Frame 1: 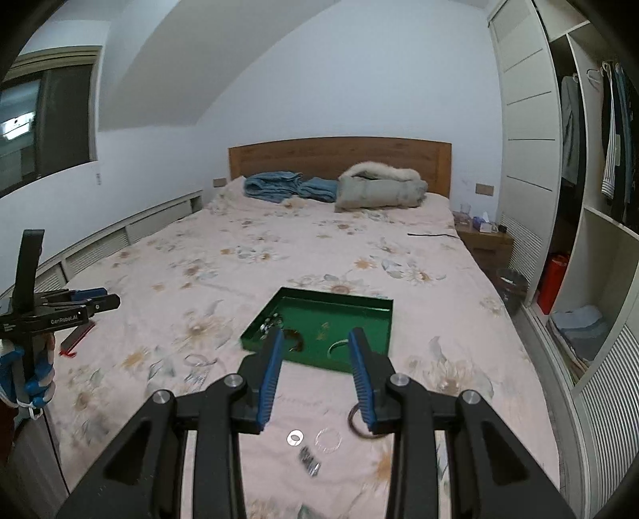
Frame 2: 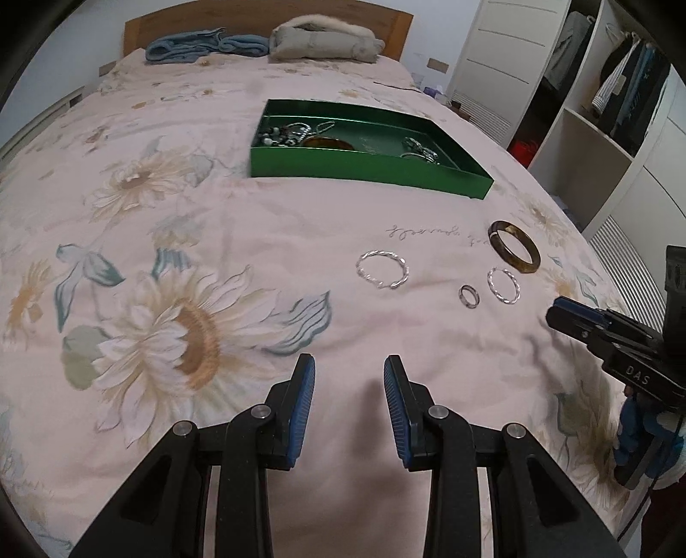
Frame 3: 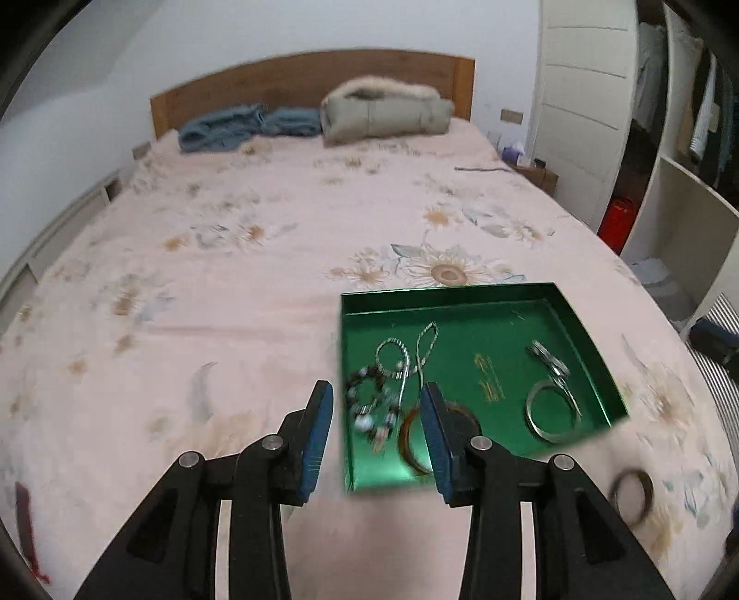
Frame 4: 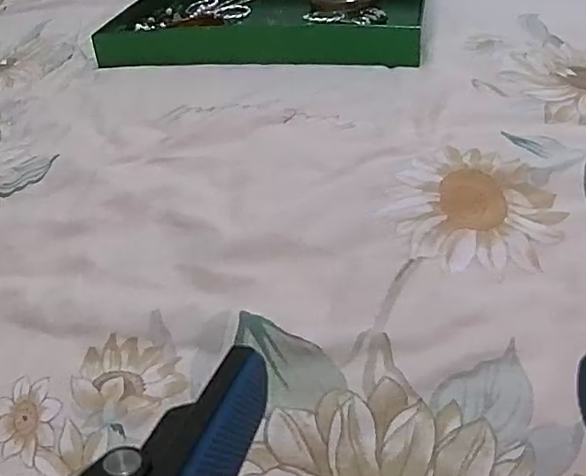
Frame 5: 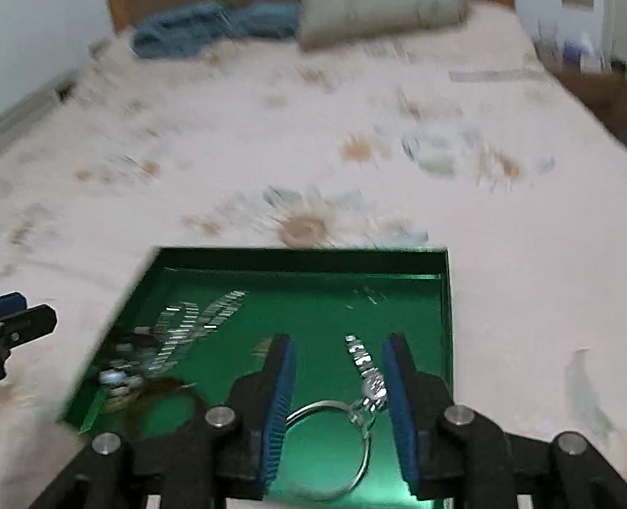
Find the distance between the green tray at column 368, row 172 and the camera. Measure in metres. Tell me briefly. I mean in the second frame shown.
0.26 m from the camera.
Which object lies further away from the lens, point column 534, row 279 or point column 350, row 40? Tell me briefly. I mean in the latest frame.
Point column 350, row 40, by depth.
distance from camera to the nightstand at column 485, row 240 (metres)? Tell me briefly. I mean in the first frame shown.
Somewhere near 1.33 m.
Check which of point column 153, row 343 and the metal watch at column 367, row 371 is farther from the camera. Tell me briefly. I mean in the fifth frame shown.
Point column 153, row 343 lies farther out.
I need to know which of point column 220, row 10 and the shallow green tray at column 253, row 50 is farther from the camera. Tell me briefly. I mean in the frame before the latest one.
Point column 220, row 10.
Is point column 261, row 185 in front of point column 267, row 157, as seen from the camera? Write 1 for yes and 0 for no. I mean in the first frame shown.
1
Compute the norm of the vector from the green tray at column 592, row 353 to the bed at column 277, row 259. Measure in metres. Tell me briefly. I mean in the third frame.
The distance is about 0.47 m.
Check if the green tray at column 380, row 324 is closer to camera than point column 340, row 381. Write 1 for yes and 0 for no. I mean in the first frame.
0
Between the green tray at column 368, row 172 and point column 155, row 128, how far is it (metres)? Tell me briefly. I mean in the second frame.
My estimate is 0.37 m.
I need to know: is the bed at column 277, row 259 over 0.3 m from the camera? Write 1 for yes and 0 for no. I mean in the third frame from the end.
1
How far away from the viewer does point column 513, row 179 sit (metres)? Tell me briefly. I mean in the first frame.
I'd say 1.24 m.
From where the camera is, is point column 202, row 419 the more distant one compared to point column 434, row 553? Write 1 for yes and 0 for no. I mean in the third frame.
1
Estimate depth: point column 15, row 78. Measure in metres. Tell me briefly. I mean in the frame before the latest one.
It's roughly 0.48 m from the lens.
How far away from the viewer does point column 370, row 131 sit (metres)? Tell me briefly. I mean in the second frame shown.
Approximately 0.37 m.
